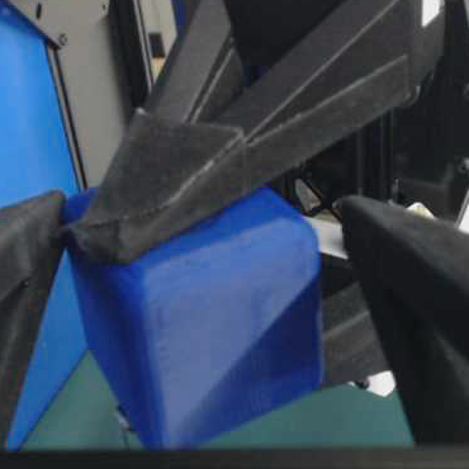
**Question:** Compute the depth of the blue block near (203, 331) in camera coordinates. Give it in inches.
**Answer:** 5.6in

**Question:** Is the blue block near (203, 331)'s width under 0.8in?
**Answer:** no

